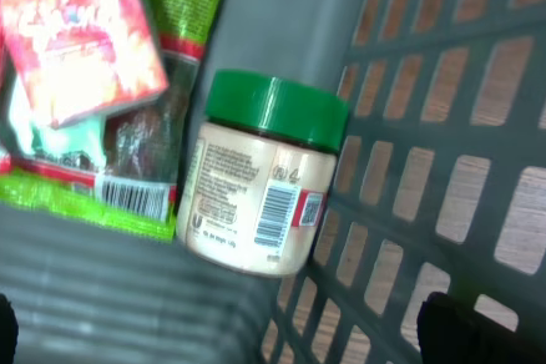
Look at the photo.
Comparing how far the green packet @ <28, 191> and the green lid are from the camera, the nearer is the green lid.
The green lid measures two centimetres across.
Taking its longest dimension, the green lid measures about six centimetres.
